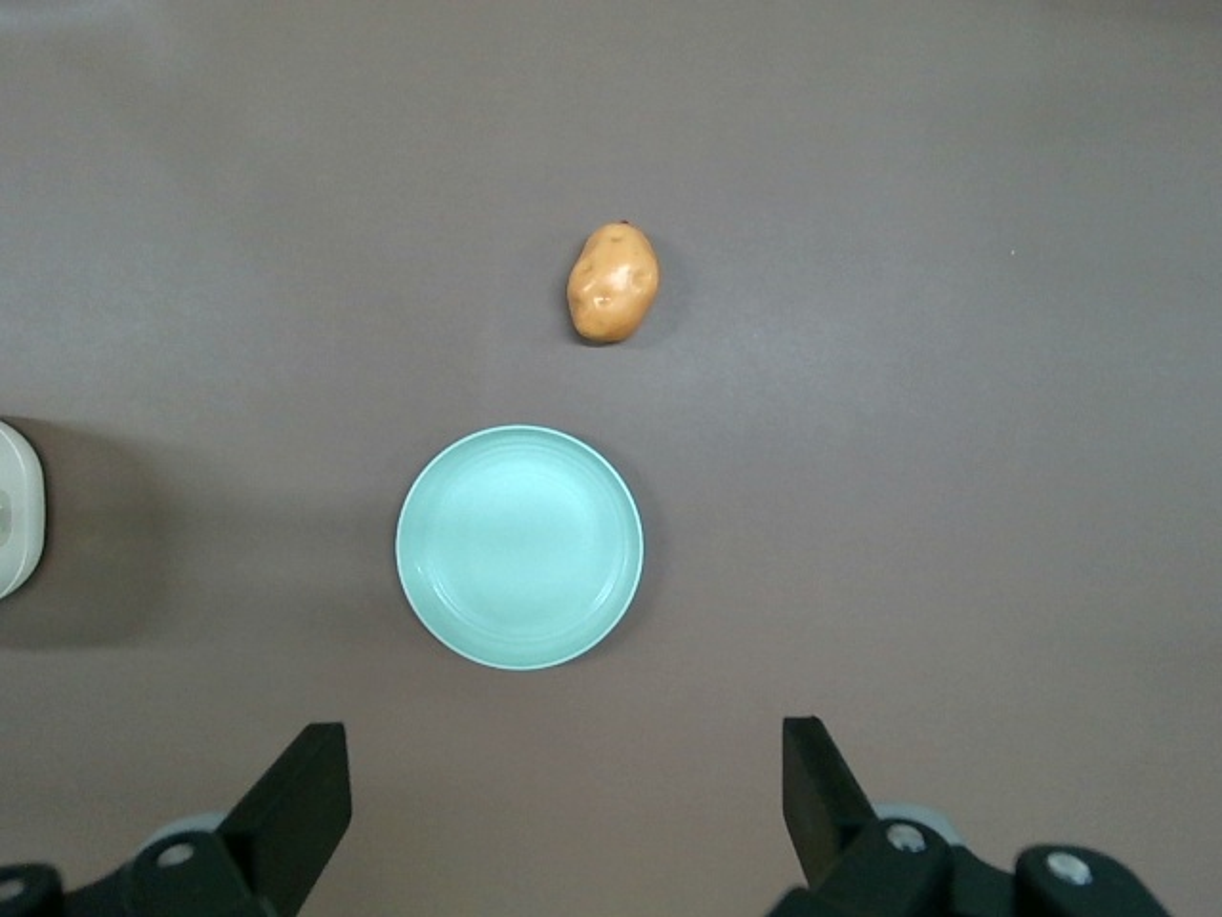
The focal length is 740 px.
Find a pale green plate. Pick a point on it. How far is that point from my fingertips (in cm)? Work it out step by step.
Where the fingertips would meet: at (573, 712), depth ≈ 15.5 cm
Pale green plate: at (520, 543), depth ≈ 60.4 cm
Forward = object depth - fingertip depth = 60.4 - 15.5 = 44.9 cm
Right of the fingertips ≈ -7.1 cm
Down from the fingertips ≈ 1.5 cm
Distance = √(forward² + right² + down²) = √(44.9² + (-7.1)² + 1.5²) = 45.5 cm
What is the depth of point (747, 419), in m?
0.611
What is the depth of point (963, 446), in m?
0.615
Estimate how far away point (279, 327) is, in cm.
59.9
